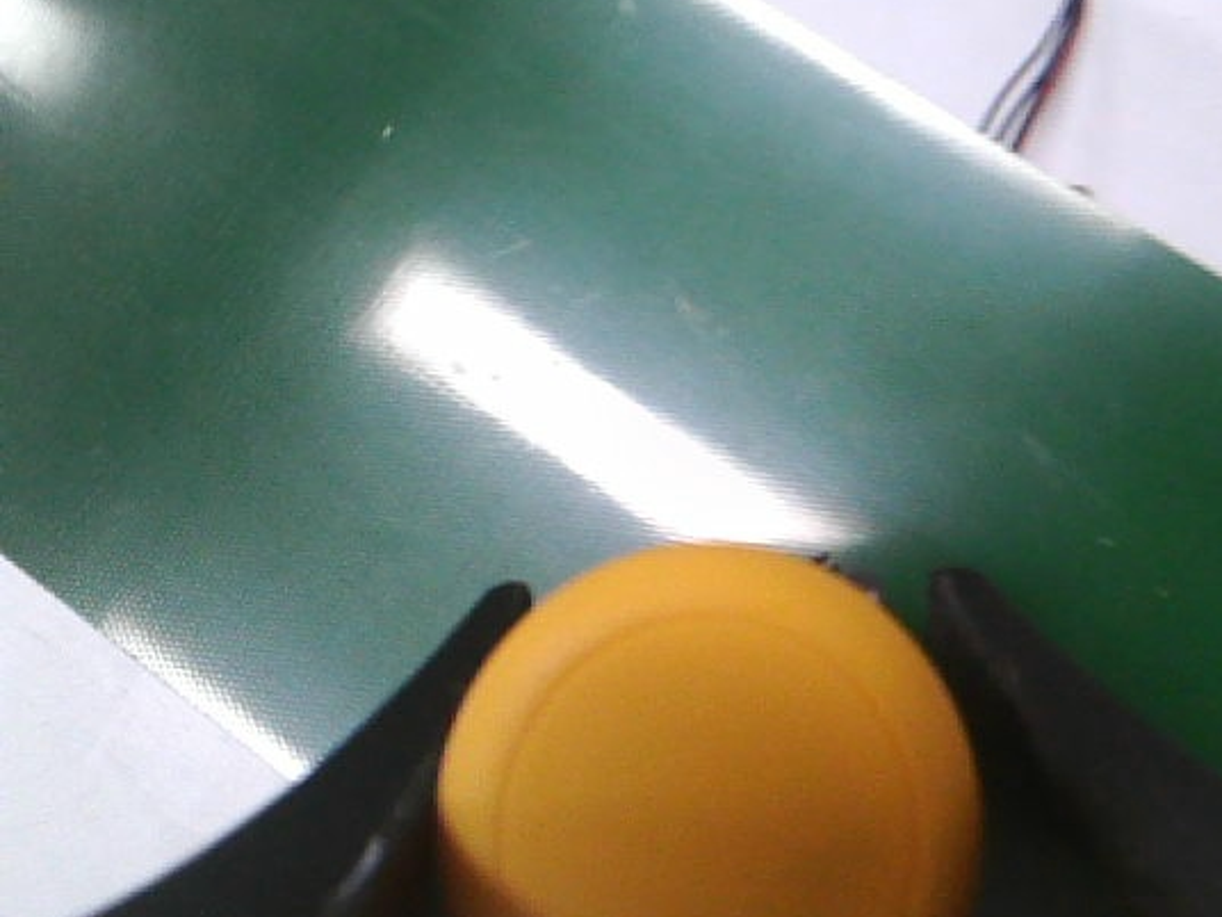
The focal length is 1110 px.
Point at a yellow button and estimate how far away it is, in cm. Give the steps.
Position in the image: (707, 744)
Opposite edges: (450, 739), (965, 739)
Span in the image = 965 - 450 = 515 px
Actual span ≈ 3.8 cm
Distance = focal length * actual span / span in the image = 1110 * 3.8 / 515 = 8.2 cm
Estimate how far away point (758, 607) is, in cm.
8.4
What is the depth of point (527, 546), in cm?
18.0
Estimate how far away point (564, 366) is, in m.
0.18
